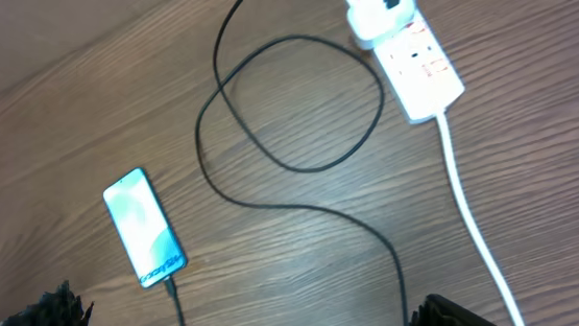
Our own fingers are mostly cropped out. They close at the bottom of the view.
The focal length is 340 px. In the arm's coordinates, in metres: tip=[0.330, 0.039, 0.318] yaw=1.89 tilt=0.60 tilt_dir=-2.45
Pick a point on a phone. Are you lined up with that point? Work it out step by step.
Phone: at (153, 250)
Going straight down, the gripper lands at: (323, 249)
Offset right in the picture: about -0.227 m
Offset up in the picture: about -0.005 m
Picture right, in the arm's axes = (cos(yaw), sin(yaw)) = (cos(1.89), sin(1.89)) = (-0.314, 0.949)
Picture up, in the arm's axes = (-sin(yaw), cos(yaw)) = (-0.949, -0.314)
Move = offset right * picture right + offset up * picture up = -0.227 * (-0.314, 0.949) + (-0.005) * (-0.949, -0.314) = (0.076, -0.214) m
Target = tip + move = (0.330, 0.039) + (0.076, -0.214) = (0.406, -0.175) m
Distance to move = sqrt(0.076^2 + (-0.214)^2) = 0.227 m
Lined up (within 0.02 m)? 0.227 >= 0.02, so no
